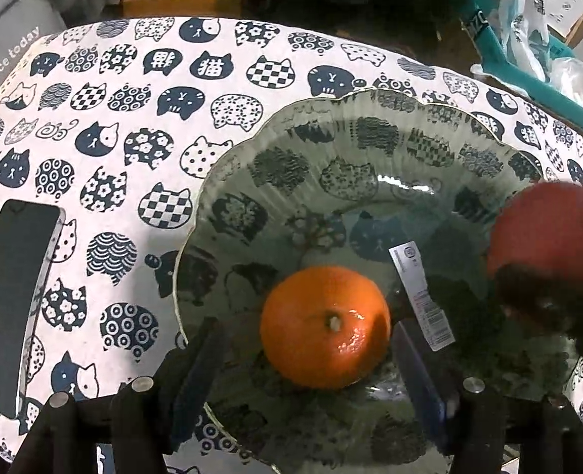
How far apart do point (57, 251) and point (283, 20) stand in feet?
2.303

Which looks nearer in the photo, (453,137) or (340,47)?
(453,137)

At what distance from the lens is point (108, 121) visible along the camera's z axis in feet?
0.700

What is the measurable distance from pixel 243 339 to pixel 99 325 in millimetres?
96

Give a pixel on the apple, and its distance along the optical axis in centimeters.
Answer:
[557,229], 8.8 centimeters

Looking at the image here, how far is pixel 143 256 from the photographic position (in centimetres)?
18.9

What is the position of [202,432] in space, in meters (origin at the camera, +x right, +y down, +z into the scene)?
(-0.051, 0.109, 0.145)

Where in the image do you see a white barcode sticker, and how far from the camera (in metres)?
(420,300), 0.185 metres

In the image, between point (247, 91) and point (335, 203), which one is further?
point (247, 91)

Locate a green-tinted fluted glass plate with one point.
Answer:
(360, 128)

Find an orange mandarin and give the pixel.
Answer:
[324, 325]

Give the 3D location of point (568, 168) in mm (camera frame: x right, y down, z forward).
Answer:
(313, -80, 241)

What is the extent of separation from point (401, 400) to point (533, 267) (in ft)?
0.387

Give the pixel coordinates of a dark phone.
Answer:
(10, 300)

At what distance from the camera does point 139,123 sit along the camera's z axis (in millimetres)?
217

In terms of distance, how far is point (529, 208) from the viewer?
101mm

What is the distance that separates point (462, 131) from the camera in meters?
0.190

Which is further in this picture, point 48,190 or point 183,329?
point 48,190

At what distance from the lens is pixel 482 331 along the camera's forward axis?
0.579 ft

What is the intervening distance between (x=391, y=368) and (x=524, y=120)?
0.907 feet

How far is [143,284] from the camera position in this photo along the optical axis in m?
0.182

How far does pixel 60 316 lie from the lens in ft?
0.535
